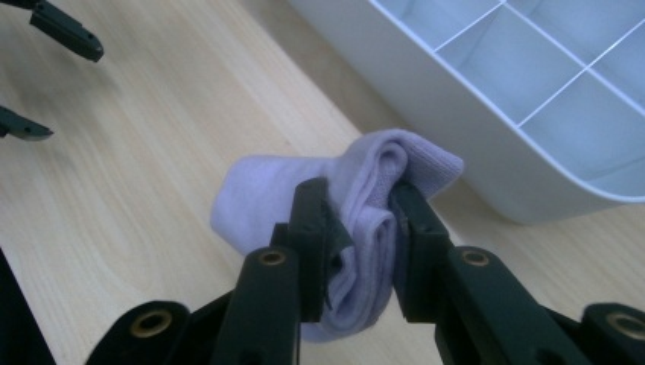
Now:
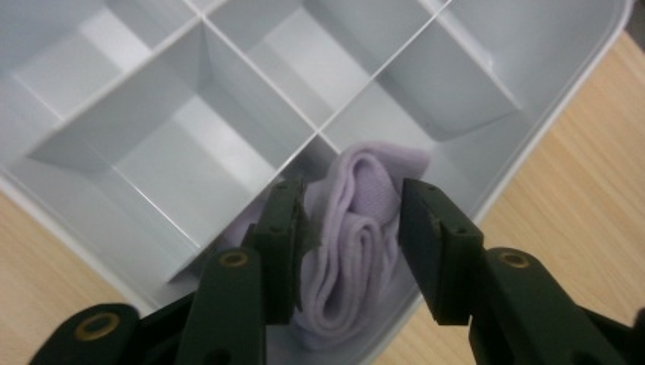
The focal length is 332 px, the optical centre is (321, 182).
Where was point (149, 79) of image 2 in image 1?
[462, 40]
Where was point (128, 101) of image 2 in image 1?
[448, 53]
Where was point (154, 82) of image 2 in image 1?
[460, 44]
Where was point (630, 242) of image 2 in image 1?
out of view
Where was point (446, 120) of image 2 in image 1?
out of view
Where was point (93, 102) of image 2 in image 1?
[445, 44]
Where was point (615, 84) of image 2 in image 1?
out of view
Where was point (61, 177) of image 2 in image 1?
[415, 89]
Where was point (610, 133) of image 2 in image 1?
out of view
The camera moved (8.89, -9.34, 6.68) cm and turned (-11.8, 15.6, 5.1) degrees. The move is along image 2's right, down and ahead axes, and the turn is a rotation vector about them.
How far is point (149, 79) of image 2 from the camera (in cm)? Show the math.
Match in image 1: (462, 40)
Lens distortion: small
Corrected for the turn = (462, 40) rotated by (11.8, -15.6, -5.1) degrees = (358, -45)
Parallax in x = 358 − 149 = 209 px
Pixels from centre = 358 − 321 = 37 px
Depth = (focal length × move right − pixels from centre × move ahead) ÷ parallax = (332 × 8.89 − 37 × 6.68) ÷ 209 = (2951.48 − 247.16) ÷ 209 = 2704.32 ÷ 209 = 12.9 cm
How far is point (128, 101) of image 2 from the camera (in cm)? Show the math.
Match in image 1: (448, 53)
Lens distortion: small
Corrected for the turn = (448, 53) rotated by (11.8, -15.6, -5.1) degrees = (345, -30)
Parallax in x = 345 − 128 = 217 px
Pixels from centre = 345 − 321 = 24 px
Depth = (focal length × move right − pixels from centre × move ahead) ÷ parallax = (332 × 8.89 − 24 × 6.68) ÷ 217 = (2951.48 − 160.32) ÷ 217 = 2791.16 ÷ 217 = 12.9 cm
